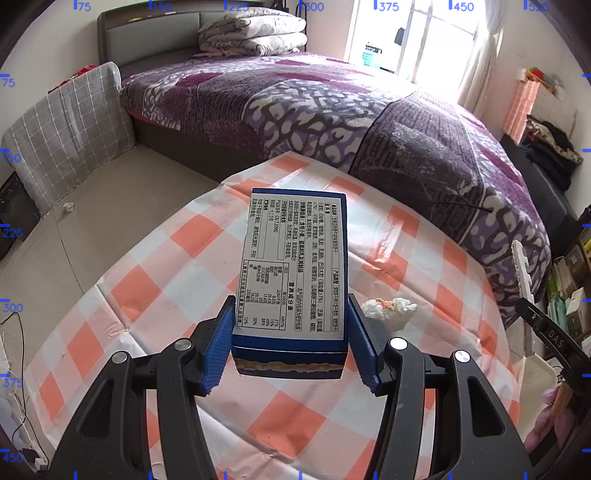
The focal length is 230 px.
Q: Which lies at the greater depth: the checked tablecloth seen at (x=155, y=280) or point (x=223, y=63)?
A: point (x=223, y=63)
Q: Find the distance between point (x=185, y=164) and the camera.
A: around 78.8 centimetres
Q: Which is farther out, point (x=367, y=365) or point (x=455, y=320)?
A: point (x=455, y=320)
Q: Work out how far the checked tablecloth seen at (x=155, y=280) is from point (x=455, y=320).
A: around 38.6 centimetres
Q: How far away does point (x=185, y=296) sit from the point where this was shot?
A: around 23.1 centimetres
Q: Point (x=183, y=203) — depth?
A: around 68.9 centimetres
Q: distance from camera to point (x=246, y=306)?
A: around 10.7 centimetres
